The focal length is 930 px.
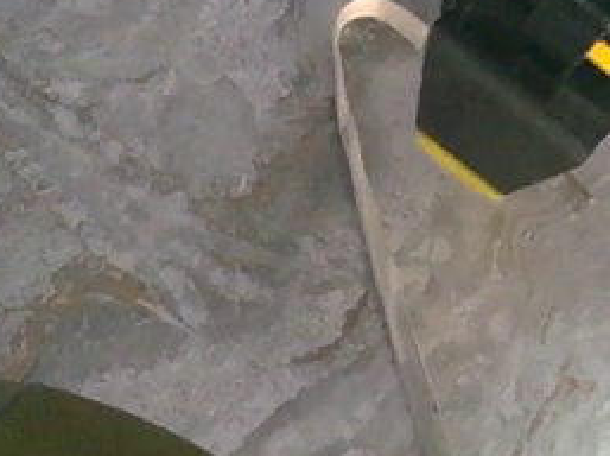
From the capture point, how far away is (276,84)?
1.278 ft

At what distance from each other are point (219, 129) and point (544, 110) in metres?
0.145

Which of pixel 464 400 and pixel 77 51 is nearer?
pixel 464 400

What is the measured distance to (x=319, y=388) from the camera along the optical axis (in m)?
0.310

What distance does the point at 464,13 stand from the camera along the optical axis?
27.2 cm

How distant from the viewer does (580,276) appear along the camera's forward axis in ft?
1.151

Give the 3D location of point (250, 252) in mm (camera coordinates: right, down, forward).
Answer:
(-19, 9, 339)

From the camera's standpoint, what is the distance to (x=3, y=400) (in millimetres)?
256

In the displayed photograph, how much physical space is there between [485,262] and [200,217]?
0.108 m

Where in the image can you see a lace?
(383, 255)

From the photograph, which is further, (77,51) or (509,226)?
(77,51)

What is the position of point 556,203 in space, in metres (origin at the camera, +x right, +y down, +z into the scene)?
(0.102, -0.010, 0.372)

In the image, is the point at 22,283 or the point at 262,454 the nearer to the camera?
the point at 262,454

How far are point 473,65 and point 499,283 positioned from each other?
0.336 feet

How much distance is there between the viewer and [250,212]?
34.9cm

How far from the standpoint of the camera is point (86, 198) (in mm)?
344

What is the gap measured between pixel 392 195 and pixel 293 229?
0.143ft

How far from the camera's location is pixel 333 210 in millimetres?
355
